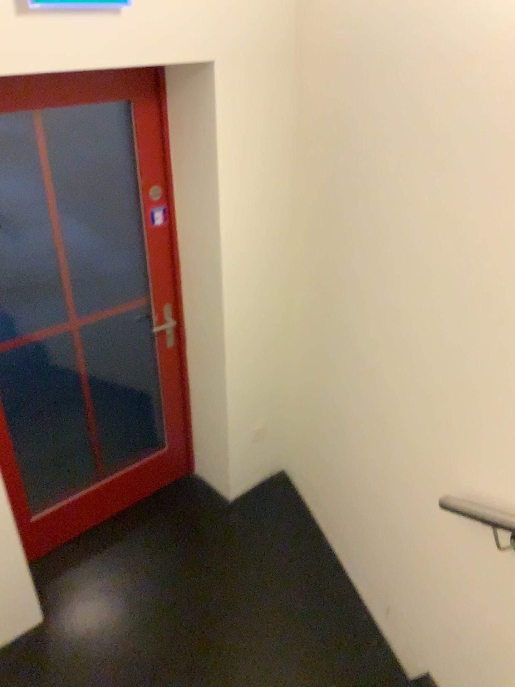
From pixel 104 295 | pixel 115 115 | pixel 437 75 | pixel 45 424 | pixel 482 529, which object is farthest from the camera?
pixel 104 295

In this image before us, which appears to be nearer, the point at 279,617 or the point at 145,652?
the point at 145,652

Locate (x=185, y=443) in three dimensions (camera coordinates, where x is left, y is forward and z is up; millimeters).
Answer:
(391, 3160, -584)

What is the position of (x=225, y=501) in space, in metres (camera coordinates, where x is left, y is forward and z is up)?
(0.17, 3.07, -0.88)

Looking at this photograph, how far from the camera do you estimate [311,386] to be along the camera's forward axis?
275cm

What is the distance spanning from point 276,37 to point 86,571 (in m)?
2.43

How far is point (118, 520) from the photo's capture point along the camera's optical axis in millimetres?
2953

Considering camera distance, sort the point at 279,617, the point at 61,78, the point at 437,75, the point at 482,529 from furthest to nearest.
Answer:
the point at 279,617
the point at 61,78
the point at 482,529
the point at 437,75

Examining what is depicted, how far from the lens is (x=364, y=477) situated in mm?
2297

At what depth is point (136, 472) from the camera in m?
3.05

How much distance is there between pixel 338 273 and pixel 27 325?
1803mm

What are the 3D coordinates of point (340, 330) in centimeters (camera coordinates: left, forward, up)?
(-33, 228, 2)

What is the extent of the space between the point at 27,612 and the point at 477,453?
1941 mm

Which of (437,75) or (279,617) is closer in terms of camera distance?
(437,75)

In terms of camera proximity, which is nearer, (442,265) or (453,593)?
(442,265)

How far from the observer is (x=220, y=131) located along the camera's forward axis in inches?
84.9

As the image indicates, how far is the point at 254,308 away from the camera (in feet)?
8.81

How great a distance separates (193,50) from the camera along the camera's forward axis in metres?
1.96

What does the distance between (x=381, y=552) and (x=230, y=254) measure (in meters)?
1.35

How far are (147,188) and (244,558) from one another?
5.76 ft

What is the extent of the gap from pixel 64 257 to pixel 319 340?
1.85 meters

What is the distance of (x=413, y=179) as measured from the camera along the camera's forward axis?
65.2 inches

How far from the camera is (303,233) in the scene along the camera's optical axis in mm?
2510
